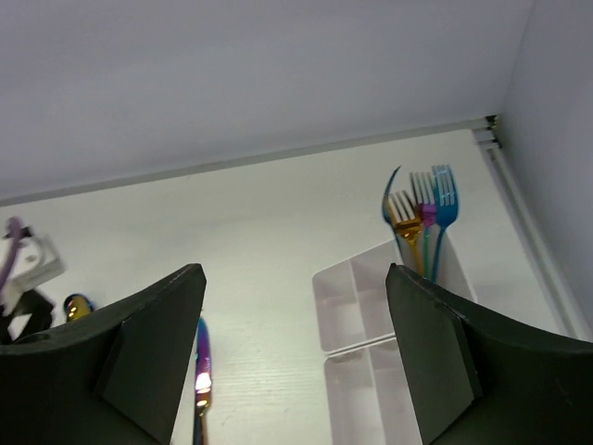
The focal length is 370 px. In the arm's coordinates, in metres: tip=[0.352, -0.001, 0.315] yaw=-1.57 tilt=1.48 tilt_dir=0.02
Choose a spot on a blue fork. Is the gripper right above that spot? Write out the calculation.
Blue fork: pixel (443, 184)
Going straight down, the gripper lands at: (354, 403)
Offset right in the picture ≈ 0.109 m
Offset up in the picture ≈ 0.155 m
Picture right, in the arm's axes = (cos(yaw), sin(yaw)) = (cos(-1.57), sin(-1.57)) = (0.001, -1.000)
Picture up, in the arm's axes = (-sin(yaw), cos(yaw)) = (1.000, 0.001)
Move = offset right · picture right + offset up · picture up = 0.109 · (0.001, -1.000) + 0.155 · (1.000, 0.001) = (0.155, -0.109) m
New position = tip + move = (0.352, -0.001) + (0.155, -0.109) = (0.507, -0.110) m
Length of the move = √(0.155² + (-0.109)²) = 0.189 m
Lined up (within 0.02 m)? 0.189 ≥ 0.02, so no
